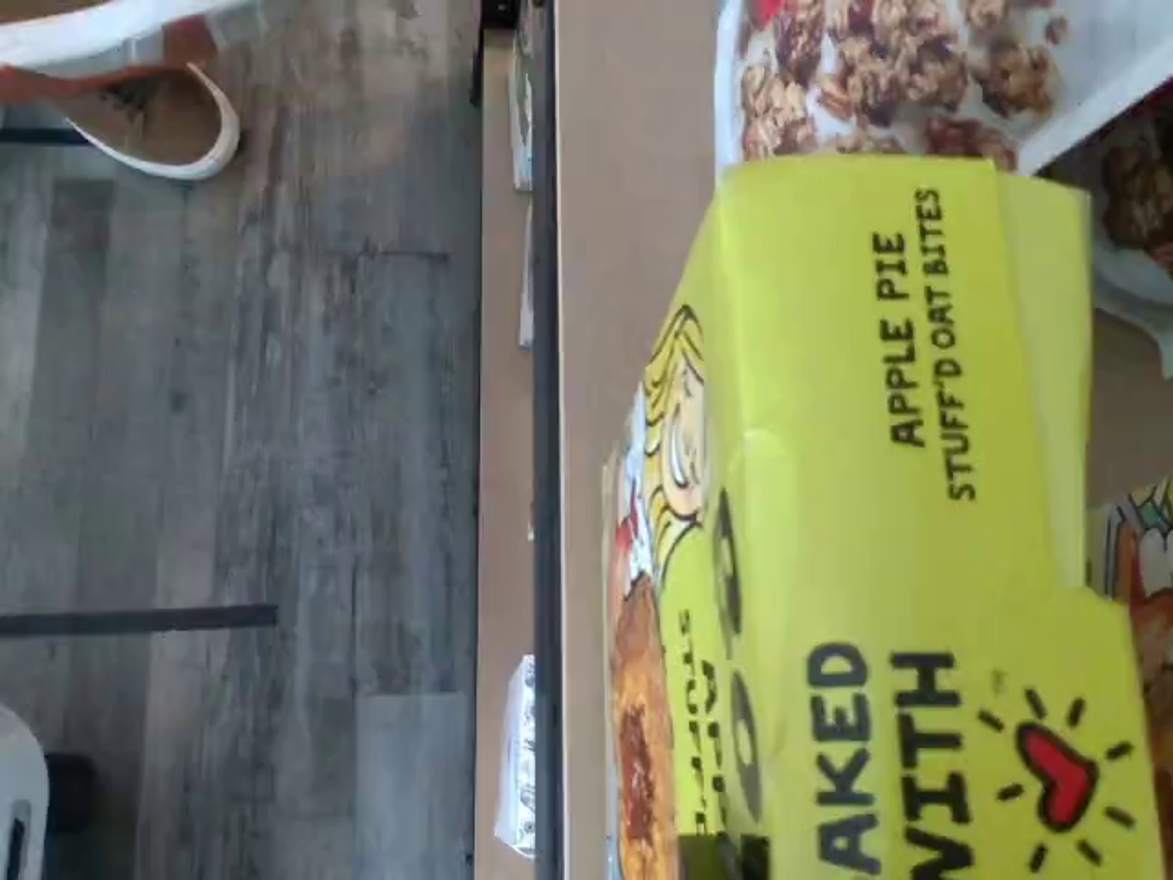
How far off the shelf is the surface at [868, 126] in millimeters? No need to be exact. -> approximately 70mm
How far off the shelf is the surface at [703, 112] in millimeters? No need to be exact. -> approximately 0mm
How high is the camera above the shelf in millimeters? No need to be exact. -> approximately 278mm
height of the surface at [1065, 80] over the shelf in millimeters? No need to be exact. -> approximately 113mm
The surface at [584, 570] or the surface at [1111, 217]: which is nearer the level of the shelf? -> the surface at [584, 570]
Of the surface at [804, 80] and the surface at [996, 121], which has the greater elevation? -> the surface at [996, 121]
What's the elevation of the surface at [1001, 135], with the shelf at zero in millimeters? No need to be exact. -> approximately 93mm
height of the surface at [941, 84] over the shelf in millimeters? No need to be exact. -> approximately 92mm
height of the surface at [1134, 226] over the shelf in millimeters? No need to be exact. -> approximately 34mm
